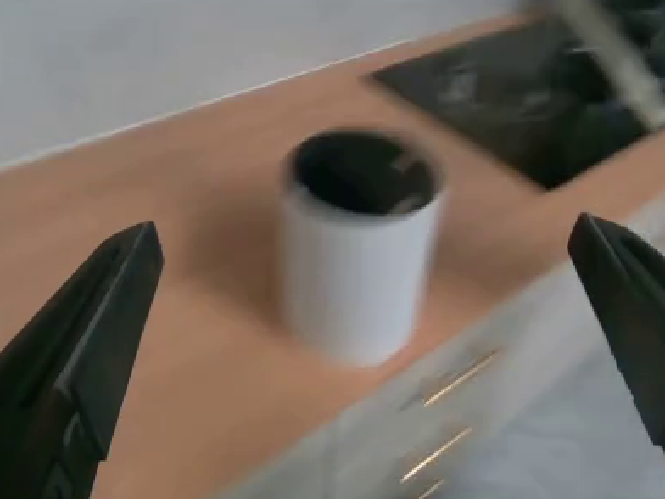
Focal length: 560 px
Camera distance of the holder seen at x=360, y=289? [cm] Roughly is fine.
The camera is 49 centimeters from the holder seen at x=360, y=289.
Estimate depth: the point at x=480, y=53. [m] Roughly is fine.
Its depth is about 1.14 meters.
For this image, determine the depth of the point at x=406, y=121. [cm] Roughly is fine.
The point at x=406, y=121 sits about 93 centimeters away.
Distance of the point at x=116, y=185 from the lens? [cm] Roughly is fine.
Roughly 78 centimeters from the viewpoint.
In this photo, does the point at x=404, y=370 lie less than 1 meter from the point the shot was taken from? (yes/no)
Yes
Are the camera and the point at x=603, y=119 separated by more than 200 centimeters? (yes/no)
No
